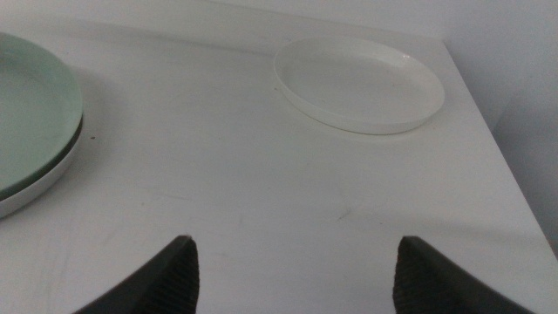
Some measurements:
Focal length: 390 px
(1) Is the grey bowl at pixel <35, 188> less than 480 millimeters from where the fingers end? True or false?
Solution: True
